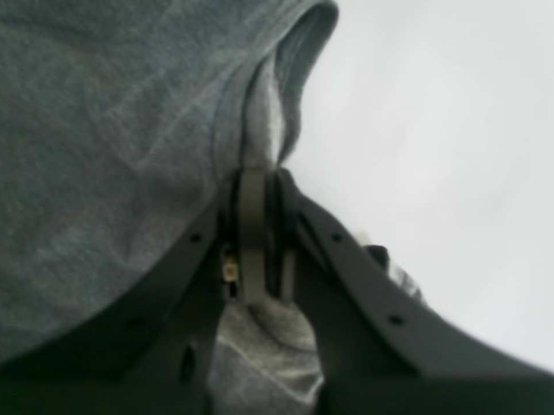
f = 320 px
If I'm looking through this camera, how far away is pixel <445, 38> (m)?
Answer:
0.181 meters
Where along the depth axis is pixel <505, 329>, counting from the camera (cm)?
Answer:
17.5 centimeters
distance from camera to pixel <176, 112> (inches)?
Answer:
4.9 inches
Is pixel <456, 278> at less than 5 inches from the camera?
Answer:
No
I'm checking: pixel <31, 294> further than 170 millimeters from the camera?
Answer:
No
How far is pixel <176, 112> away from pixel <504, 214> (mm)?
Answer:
178 millimeters
